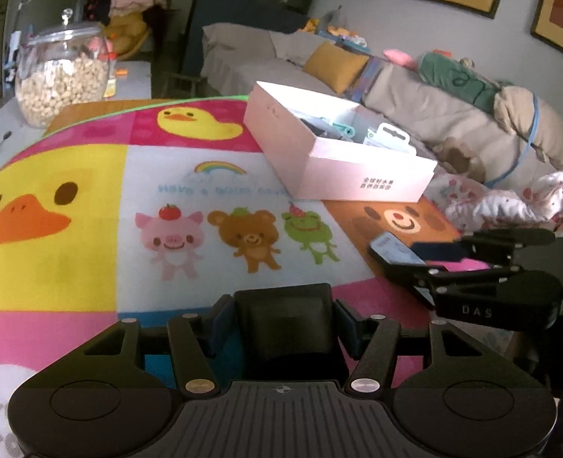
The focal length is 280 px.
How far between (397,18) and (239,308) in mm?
1918

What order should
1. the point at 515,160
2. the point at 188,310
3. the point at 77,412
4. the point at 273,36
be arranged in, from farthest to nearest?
the point at 273,36 → the point at 515,160 → the point at 188,310 → the point at 77,412

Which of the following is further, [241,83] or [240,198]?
[241,83]

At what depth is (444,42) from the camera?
1046 millimetres

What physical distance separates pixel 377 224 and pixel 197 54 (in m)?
2.229

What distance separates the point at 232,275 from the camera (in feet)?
0.607

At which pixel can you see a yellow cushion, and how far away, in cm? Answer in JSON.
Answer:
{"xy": [336, 65], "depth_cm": 131.6}

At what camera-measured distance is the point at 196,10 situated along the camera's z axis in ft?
5.306

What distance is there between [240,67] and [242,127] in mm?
1135

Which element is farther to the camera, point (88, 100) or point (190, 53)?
point (190, 53)

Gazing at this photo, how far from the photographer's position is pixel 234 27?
172.5 centimetres

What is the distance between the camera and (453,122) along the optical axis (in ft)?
2.978

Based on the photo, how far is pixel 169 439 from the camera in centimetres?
3.9

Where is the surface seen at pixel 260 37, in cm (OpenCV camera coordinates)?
(-16.3, -148.3, 180.3)

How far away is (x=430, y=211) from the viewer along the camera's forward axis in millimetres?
357

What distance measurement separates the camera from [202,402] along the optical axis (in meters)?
0.052

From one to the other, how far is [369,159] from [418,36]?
5.033 ft

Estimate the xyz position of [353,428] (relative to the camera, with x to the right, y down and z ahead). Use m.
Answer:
(0.014, 0.040, 0.044)
